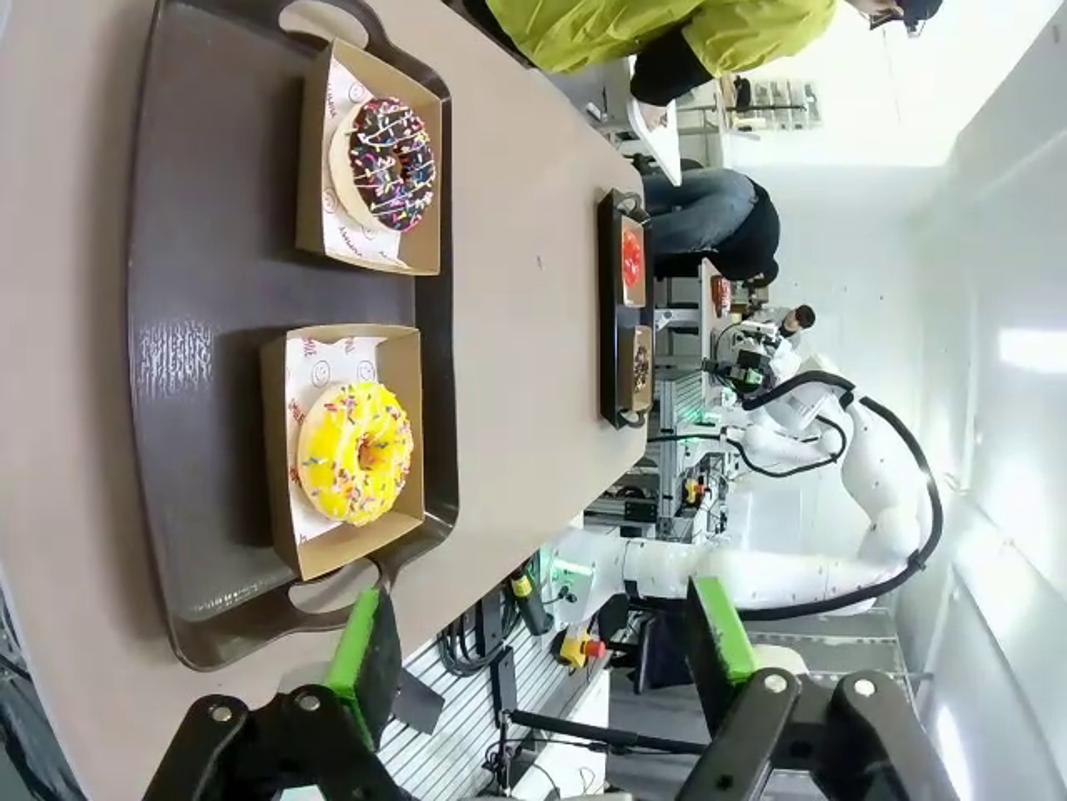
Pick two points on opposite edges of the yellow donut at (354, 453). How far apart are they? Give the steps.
Actual span ~ 9.1 cm
Opposite edges: (354, 382), (354, 524)
Span in the image = 524 - 382 = 142 px
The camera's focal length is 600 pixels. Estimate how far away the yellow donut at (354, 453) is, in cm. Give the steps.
Distance = focal length * actual span / span in the image = 600 * 9.1 / 142 = 38.5 cm
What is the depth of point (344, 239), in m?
0.386
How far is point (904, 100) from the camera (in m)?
3.736
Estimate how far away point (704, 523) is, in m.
2.960
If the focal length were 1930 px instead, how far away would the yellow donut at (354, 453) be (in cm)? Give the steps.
Distance = focal length * actual span / span in the image = 1930 * 9.1 / 142 = 123.7 cm
